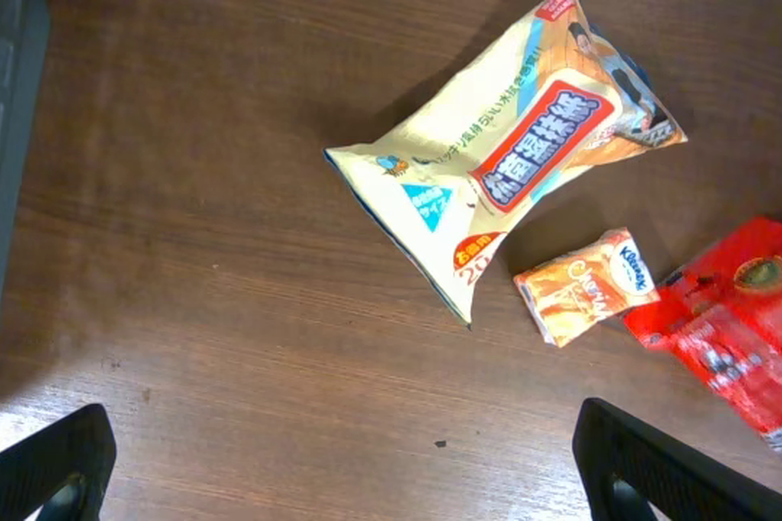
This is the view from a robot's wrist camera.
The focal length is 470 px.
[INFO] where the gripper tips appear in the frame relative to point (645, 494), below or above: above
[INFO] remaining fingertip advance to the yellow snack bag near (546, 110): 22.1 centimeters
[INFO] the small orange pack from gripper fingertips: 25.5 centimeters
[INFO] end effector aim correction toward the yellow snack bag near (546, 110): 12.0 centimeters right / 3.0 centimeters up
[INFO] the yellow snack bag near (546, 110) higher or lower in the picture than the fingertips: higher
